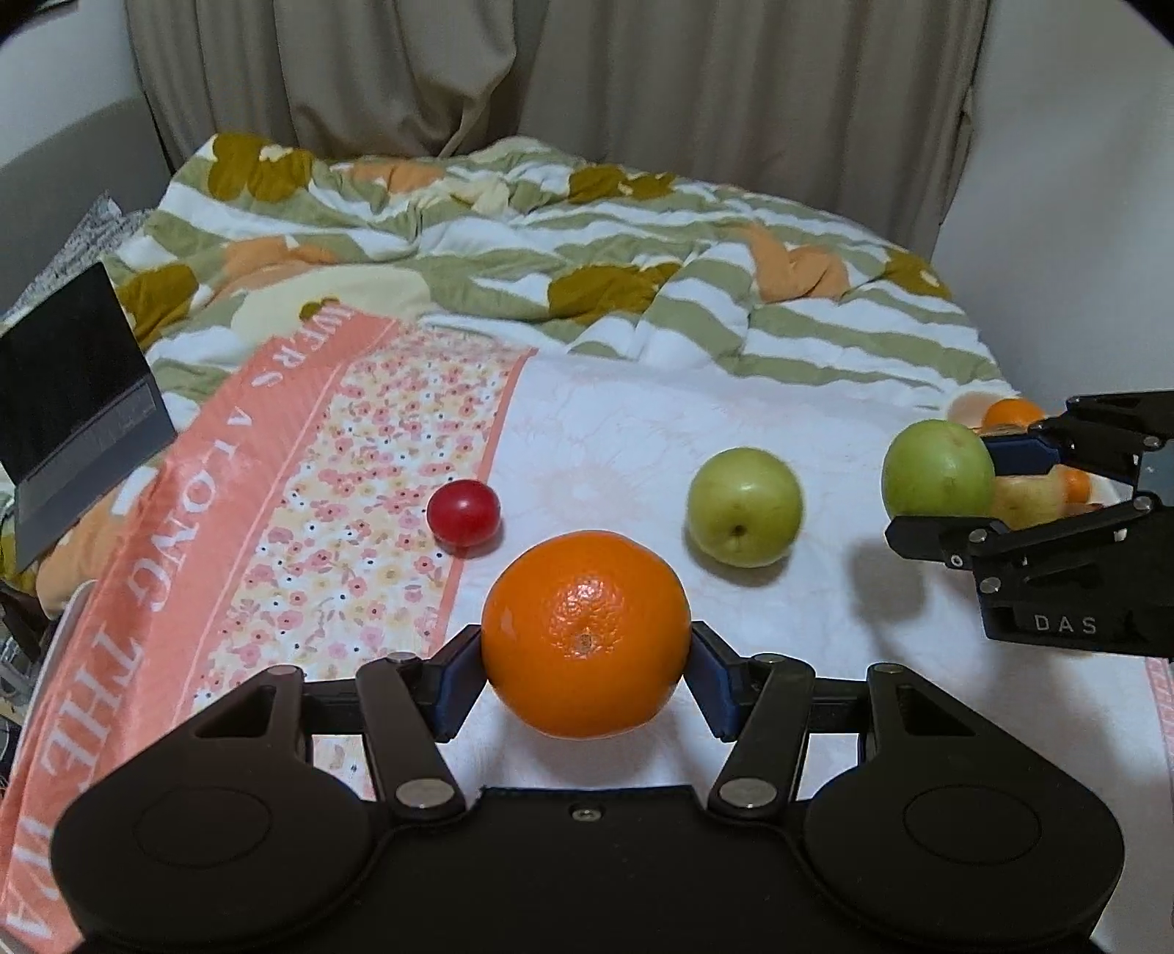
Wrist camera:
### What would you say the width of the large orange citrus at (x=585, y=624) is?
around 52 millimeters

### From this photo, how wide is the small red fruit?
around 33 millimeters

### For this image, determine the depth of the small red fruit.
around 236 millimeters

